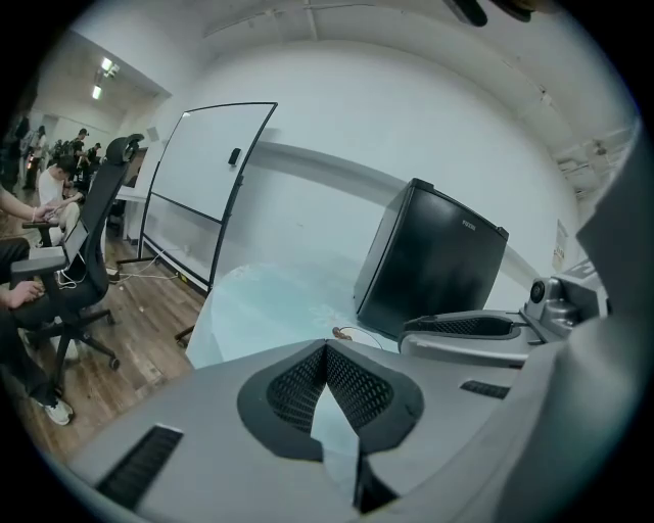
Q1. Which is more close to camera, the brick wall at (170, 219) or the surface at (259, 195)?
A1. Brick wall not found

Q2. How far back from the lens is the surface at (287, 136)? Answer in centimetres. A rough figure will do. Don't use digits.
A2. Eighty-seven centimetres

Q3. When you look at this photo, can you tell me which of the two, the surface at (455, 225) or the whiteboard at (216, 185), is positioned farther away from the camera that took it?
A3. The whiteboard at (216, 185)

